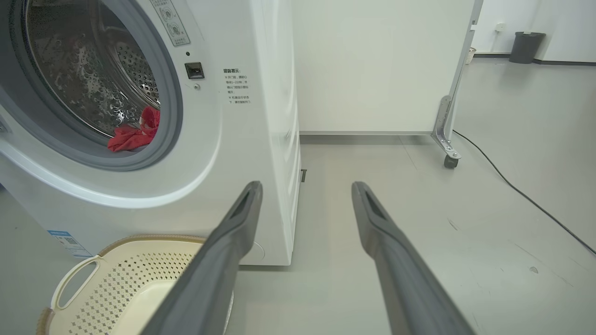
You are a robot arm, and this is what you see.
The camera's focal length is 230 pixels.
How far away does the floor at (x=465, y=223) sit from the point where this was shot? ~64.7 centimetres.
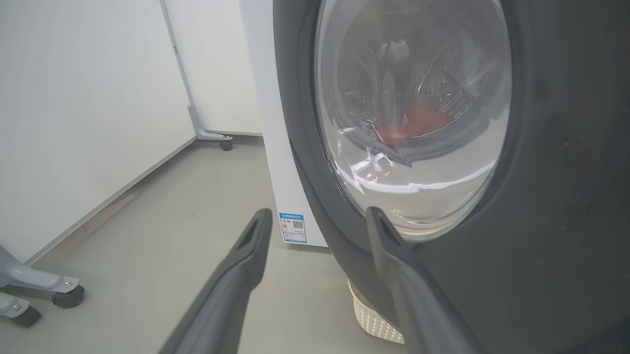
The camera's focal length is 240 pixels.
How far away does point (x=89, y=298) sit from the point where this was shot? ~45.0 centimetres.
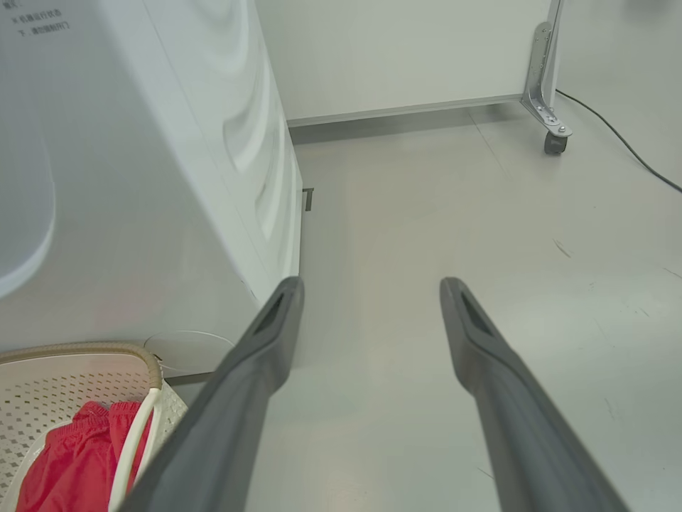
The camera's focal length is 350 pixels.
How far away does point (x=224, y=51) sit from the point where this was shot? ~39.7 centimetres.
